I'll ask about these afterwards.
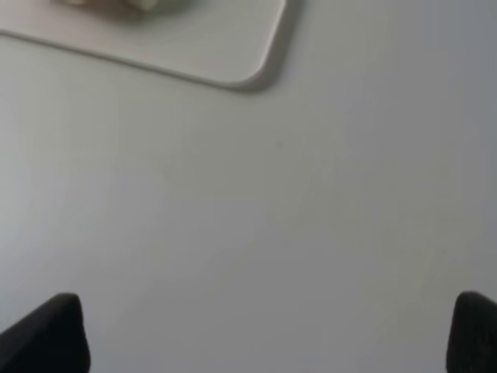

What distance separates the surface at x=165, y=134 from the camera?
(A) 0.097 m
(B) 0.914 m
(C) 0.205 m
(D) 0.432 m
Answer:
D
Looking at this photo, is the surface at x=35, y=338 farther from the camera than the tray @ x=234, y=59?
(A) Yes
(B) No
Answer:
B
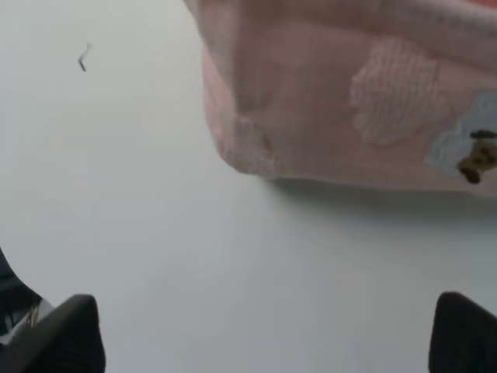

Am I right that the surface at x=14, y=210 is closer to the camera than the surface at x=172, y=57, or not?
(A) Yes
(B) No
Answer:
B
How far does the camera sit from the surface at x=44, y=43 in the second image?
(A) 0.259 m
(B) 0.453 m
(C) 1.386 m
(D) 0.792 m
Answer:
A
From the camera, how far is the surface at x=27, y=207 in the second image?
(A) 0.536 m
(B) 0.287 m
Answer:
B
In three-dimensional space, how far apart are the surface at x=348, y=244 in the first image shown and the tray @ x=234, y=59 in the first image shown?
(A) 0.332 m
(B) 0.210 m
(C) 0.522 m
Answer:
B
